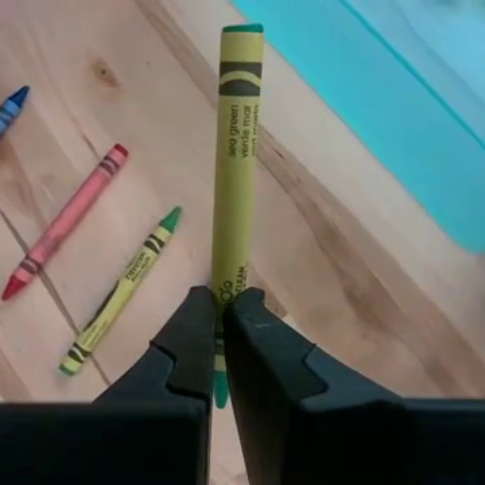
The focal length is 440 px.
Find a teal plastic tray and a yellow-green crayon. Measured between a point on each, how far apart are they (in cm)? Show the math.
Teal plastic tray: at (468, 82), depth ≈ 22.1 cm
Yellow-green crayon: at (144, 257), depth ≈ 20.8 cm
Gap in the image plane ≈ 18.5 cm
Depth gap = 22.1 - 20.8 = 1.3 cm
Straight-line distance = √(gap in the image plane² + depth gap²) = √(18.5² + 1.3²) = 18.5 cm
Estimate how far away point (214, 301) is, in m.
0.10
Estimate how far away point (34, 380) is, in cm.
20.2
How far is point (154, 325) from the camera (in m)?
0.20
